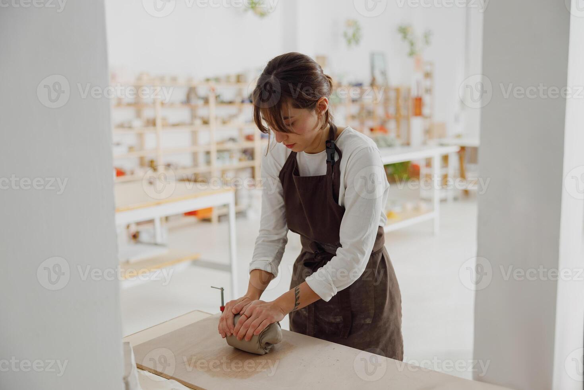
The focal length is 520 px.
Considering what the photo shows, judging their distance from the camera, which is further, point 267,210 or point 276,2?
point 276,2

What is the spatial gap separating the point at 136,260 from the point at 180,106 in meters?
3.29

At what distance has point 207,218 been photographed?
22.7 ft

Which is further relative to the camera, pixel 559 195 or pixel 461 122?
pixel 461 122

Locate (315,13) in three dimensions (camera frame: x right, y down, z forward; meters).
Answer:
(0.39, -3.06, 8.79)

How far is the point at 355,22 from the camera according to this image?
9195 millimetres

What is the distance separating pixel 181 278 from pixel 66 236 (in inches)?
151

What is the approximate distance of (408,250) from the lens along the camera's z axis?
534cm

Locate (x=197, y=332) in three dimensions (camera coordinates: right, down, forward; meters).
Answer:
(-0.28, 0.41, 1.55)

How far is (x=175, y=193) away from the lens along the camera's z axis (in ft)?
11.9

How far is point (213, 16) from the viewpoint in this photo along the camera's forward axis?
7.06 meters

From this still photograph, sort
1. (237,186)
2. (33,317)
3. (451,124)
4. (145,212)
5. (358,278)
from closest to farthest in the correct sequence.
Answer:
(33,317) → (358,278) → (145,212) → (237,186) → (451,124)

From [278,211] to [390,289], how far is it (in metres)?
0.44

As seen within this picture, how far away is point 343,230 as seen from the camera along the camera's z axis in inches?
56.9

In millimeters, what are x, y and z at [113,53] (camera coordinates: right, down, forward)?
(-2084, -1644, 6074)

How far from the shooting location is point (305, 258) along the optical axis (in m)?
1.71

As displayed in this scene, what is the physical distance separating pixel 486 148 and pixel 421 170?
6930 mm

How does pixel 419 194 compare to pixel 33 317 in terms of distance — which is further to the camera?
pixel 419 194

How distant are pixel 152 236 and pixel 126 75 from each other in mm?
2271

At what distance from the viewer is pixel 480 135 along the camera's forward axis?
1805 mm

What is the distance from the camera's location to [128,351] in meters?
1.07

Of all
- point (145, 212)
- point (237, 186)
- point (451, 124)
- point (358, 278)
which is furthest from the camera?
point (451, 124)

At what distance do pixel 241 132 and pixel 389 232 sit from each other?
2.63 m
